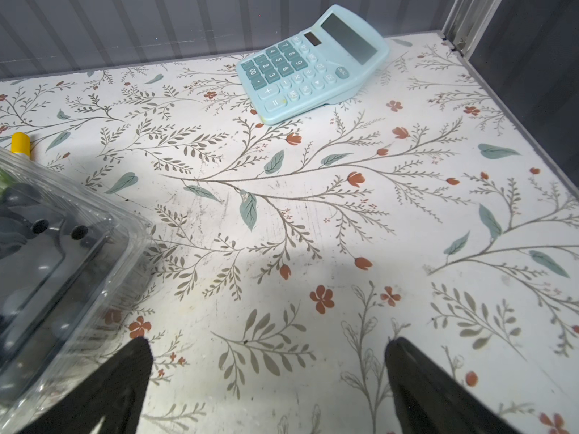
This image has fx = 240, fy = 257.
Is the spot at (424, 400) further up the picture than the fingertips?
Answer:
No.
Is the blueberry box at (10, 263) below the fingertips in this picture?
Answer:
No.
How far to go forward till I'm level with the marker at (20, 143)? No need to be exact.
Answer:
0.20 meters.
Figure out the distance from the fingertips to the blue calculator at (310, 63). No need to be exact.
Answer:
0.29 meters.
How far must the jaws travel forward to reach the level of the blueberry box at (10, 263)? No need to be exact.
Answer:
0.04 meters.
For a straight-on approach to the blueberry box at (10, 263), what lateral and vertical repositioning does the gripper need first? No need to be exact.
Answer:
0.14 meters left, 0.01 meters up.
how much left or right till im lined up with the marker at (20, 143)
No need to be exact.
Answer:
0.27 meters left.
